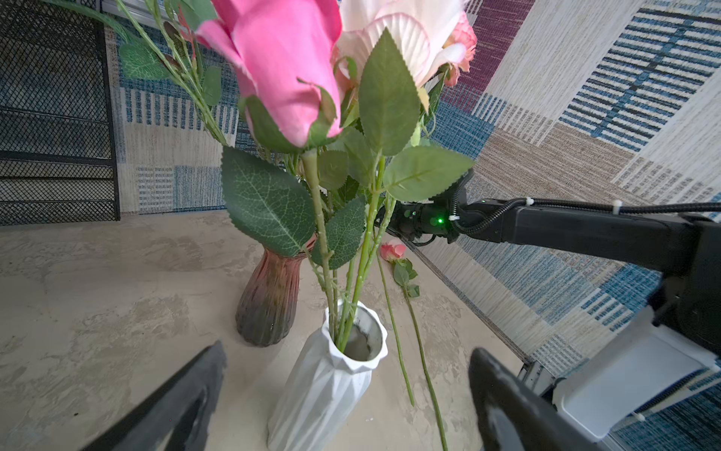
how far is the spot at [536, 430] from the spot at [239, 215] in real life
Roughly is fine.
14 cm

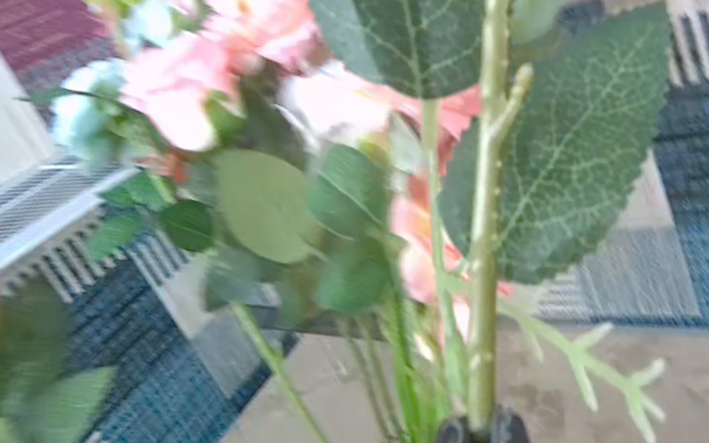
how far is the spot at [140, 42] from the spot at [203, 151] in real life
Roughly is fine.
17 cm

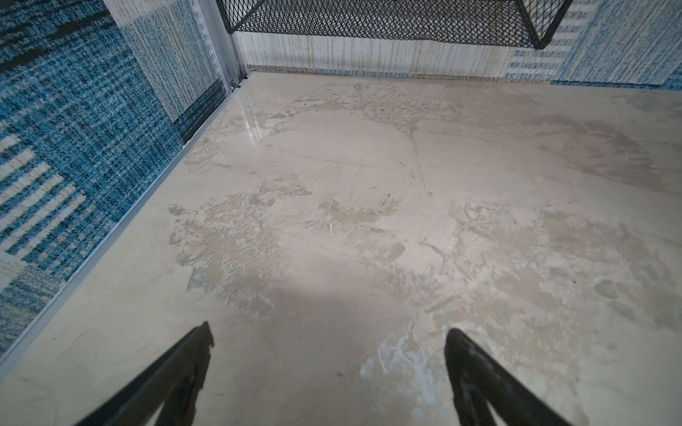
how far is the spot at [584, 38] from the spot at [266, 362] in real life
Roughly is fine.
50 cm

